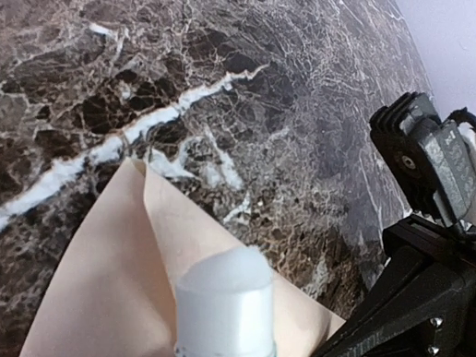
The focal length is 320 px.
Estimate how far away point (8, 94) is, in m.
0.073
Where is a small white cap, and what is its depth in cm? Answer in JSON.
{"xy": [223, 295], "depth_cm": 5.7}
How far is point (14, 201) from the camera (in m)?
0.073
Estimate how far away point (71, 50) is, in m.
0.086
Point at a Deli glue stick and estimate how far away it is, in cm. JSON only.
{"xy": [225, 347], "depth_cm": 5.7}
